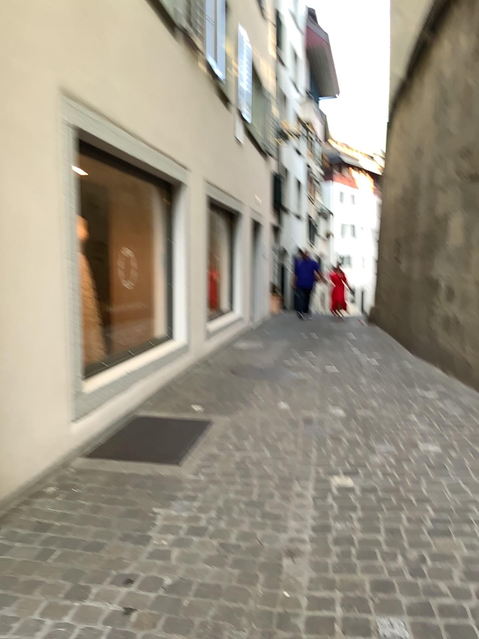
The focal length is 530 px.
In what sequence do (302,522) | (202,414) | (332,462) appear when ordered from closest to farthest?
(302,522) < (332,462) < (202,414)

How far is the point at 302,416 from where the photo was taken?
416 cm

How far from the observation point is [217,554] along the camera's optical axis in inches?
89.4

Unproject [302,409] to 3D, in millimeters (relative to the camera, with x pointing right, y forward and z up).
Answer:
(515, 4324, -787)

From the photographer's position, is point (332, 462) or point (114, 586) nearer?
point (114, 586)

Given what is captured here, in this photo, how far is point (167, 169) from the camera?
4484mm

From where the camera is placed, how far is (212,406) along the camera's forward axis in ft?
14.5

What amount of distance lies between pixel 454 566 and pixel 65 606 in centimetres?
154

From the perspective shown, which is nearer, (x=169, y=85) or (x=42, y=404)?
(x=42, y=404)

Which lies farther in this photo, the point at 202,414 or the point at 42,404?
the point at 202,414

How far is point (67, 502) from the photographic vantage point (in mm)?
2762

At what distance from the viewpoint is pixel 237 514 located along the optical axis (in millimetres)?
2646

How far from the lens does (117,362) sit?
4.16 metres

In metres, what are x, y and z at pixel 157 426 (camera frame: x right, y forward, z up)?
(-0.60, 3.94, -0.85)

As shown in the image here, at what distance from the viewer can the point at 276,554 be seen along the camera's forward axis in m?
2.28

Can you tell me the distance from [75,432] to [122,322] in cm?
93

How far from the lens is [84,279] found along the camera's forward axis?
10.8ft

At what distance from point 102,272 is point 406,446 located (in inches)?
92.1

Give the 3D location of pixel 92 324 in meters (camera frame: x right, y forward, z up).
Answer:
(-0.94, 3.43, -0.08)

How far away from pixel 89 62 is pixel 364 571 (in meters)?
3.22

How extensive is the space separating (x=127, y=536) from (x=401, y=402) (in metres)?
2.74

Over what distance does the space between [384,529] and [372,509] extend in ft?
0.69

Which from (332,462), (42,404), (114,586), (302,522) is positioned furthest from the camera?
(332,462)
